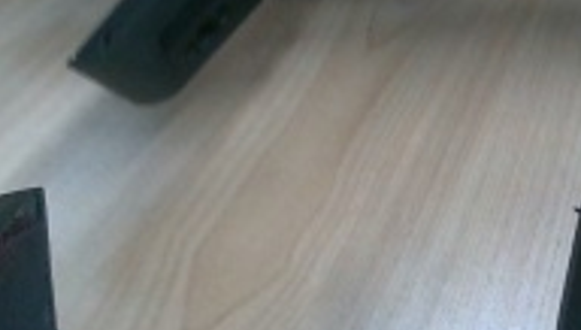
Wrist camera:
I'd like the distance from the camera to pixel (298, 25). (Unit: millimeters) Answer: 236 mm.
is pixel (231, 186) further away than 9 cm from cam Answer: Yes.
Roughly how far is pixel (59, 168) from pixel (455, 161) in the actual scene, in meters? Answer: 0.120 m.
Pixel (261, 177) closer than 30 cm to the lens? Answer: Yes.
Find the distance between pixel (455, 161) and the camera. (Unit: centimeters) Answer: 21.1 cm.
